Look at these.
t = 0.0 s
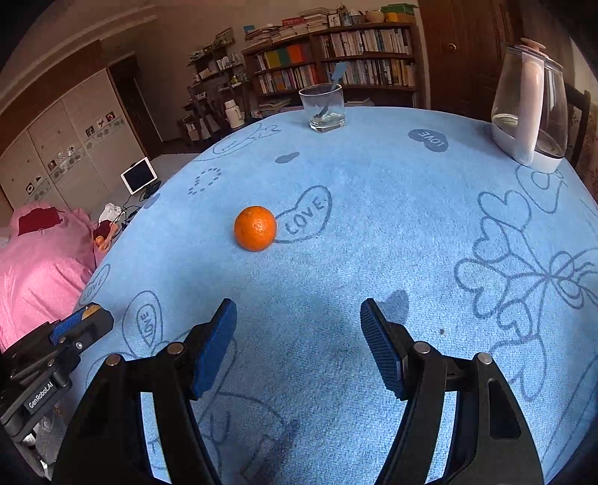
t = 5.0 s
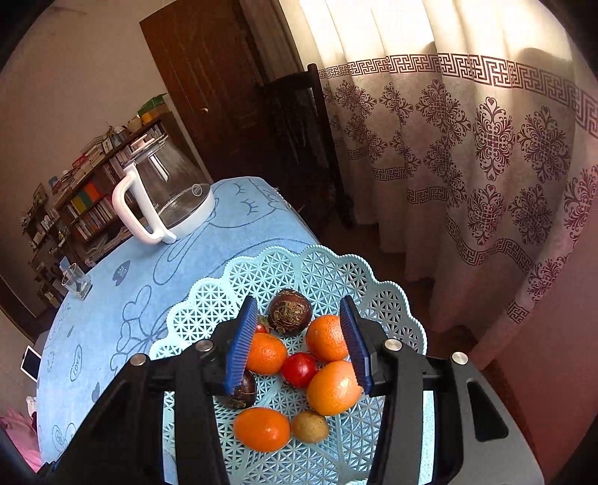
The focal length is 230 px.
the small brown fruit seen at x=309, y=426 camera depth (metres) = 0.118
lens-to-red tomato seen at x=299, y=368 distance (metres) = 0.151
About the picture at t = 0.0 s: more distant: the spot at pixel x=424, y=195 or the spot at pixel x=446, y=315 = spot at pixel x=424, y=195
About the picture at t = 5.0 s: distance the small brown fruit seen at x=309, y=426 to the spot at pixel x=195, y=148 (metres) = 2.056
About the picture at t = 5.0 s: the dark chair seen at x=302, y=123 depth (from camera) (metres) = 1.071
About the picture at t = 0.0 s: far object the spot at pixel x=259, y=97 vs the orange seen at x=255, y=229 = spot at pixel x=259, y=97
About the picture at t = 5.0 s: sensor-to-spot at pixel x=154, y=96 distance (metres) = 1.323
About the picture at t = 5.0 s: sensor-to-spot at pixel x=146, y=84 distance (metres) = 1.230
